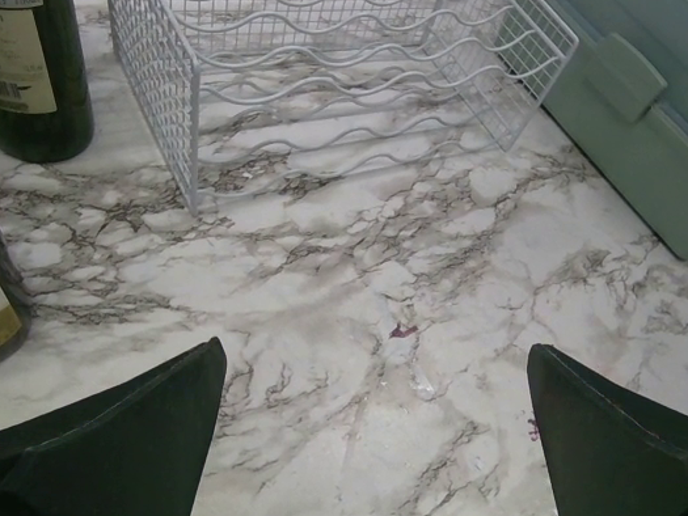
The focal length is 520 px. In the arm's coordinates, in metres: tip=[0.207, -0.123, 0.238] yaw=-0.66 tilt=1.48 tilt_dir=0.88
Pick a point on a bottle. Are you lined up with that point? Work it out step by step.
Bottle: pixel (32, 88)
Spot straight below the gripper: (274, 512)
Offset right in the picture: about -0.207 m
Offset up in the picture: about 0.242 m
Picture right, in the arm's axes = (cos(yaw), sin(yaw)) = (cos(-0.66), sin(-0.66)) = (0.790, -0.613)
Picture up, in the arm's axes = (-sin(yaw), cos(yaw)) = (0.613, 0.790)
Move = offset right * picture right + offset up * picture up = -0.207 * (0.790, -0.613) + 0.242 * (0.613, 0.790) = (-0.015, 0.318) m
Target = tip + move = (0.207, -0.123) + (-0.015, 0.318) = (0.192, 0.195) m
Length of the move = sqrt((-0.015)^2 + 0.318^2) = 0.318 m
Lined up (within 0.02 m)? 0.318 >= 0.02, so no
